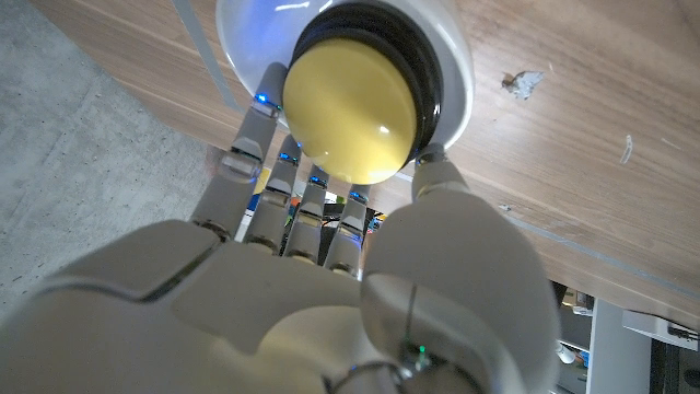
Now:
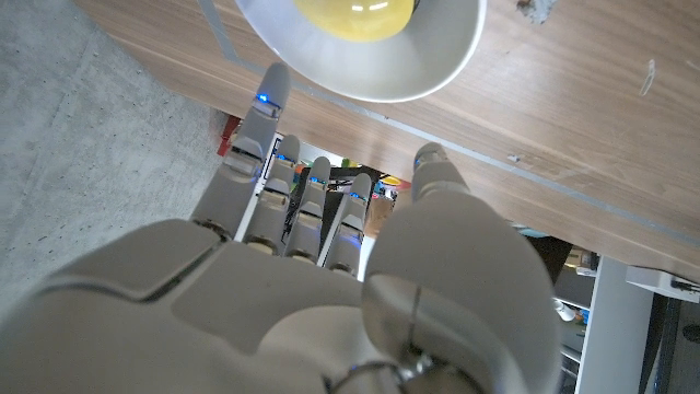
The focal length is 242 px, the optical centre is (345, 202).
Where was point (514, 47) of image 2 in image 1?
[501, 116]
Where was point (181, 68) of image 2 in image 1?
[181, 110]
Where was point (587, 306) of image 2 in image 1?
[587, 348]
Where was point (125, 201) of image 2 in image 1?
[111, 237]
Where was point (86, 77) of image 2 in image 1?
[86, 116]
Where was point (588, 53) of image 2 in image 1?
[570, 125]
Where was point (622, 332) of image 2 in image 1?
[624, 376]
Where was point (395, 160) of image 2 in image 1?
[388, 201]
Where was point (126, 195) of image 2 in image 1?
[113, 230]
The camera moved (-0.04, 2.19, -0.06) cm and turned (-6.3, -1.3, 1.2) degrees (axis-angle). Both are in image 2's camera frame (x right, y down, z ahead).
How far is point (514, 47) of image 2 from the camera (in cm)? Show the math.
Match in image 1: (501, 116)
Lens distortion: small, but non-square pixels can throw off triangulation
Estimated depth: about 18.8 cm
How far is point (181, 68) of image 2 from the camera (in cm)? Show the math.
Match in image 1: (181, 110)
Lens distortion: small, but non-square pixels can throw off triangulation
Estimated depth: about 42.6 cm
